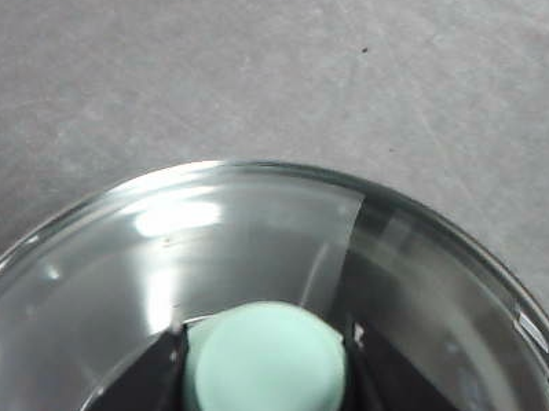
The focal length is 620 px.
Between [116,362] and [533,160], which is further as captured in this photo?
[533,160]

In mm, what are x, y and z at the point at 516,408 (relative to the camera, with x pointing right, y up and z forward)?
(60, -51, 159)

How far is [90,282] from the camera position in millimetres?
175

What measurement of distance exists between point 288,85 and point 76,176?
0.150 m

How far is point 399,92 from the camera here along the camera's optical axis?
1.382 feet

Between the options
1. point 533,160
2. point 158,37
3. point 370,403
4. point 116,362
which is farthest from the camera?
point 158,37

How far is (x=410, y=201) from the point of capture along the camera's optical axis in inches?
7.26

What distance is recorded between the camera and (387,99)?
1.365ft

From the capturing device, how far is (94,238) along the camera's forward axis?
176 mm

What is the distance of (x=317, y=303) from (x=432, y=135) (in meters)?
0.241

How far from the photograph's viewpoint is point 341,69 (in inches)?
16.84

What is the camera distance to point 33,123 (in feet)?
1.230

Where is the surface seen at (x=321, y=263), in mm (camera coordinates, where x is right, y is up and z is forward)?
(14, -18, 192)

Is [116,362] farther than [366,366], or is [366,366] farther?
[116,362]

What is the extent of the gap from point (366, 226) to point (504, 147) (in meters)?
0.249

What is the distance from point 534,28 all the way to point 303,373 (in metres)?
0.444

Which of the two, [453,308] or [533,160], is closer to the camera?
[453,308]

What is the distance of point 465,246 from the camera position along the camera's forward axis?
0.177 meters

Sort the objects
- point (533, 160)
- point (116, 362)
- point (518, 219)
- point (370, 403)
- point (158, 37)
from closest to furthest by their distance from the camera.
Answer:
point (370, 403), point (116, 362), point (518, 219), point (533, 160), point (158, 37)

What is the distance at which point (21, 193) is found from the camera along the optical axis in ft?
1.136

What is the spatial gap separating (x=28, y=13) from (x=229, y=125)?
0.168m

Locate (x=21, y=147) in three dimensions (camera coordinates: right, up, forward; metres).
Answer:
(-0.148, 0.034, 0.363)
